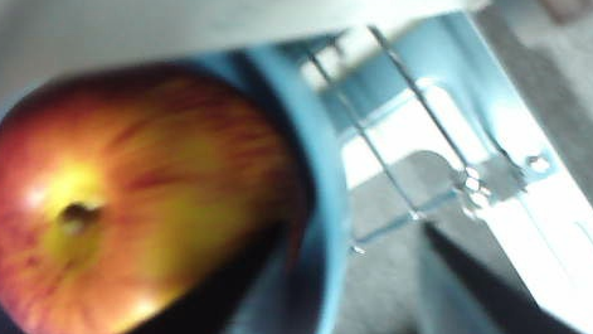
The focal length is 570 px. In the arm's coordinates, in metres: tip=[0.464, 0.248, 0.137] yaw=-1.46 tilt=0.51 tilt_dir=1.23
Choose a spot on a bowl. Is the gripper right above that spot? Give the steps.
Bowl: pixel (321, 204)
Where the gripper would land: (355, 235)
Error right in the image ≈ -0.004 m
Error up in the image ≈ 0.009 m
Image right, in the arm's axes = (cos(yaw), sin(yaw)) = (cos(-1.46), sin(-1.46)) = (0.111, -0.994)
Image up, in the arm's axes = (-sin(yaw), cos(yaw)) = (0.994, 0.111)
Move = error right × image right + error up × image up = -0.004 × (0.111, -0.994) + 0.009 × (0.994, 0.111) = (0.009, 0.005) m
Target = tip + move = (0.464, 0.248) + (0.009, 0.005) = (0.473, 0.253) m
Distance to move = √(0.009² + 0.005²) = 0.010 m
Lined up (within 0.02 m)? 0.010 < 0.02, so yes
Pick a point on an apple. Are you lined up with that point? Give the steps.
Apple: pixel (120, 204)
Where the gripper would land: (355, 235)
Error right in the image ≈ -0.034 m
Error up in the image ≈ 0.013 m
Image right, in the arm's axes = (cos(yaw), sin(yaw)) = (cos(-1.46), sin(-1.46)) = (0.111, -0.994)
Image up, in the arm's axes = (-sin(yaw), cos(yaw)) = (0.994, 0.111)
Move = error right × image right + error up × image up = -0.034 × (0.111, -0.994) + 0.013 × (0.994, 0.111) = (0.009, 0.035) m
Target = tip + move = (0.464, 0.248) + (0.009, 0.035) = (0.473, 0.283) m
Distance to move = √(0.009² + 0.035²) = 0.036 m
Lined up (within 0.02 m)? 0.036 ≥ 0.02, so no
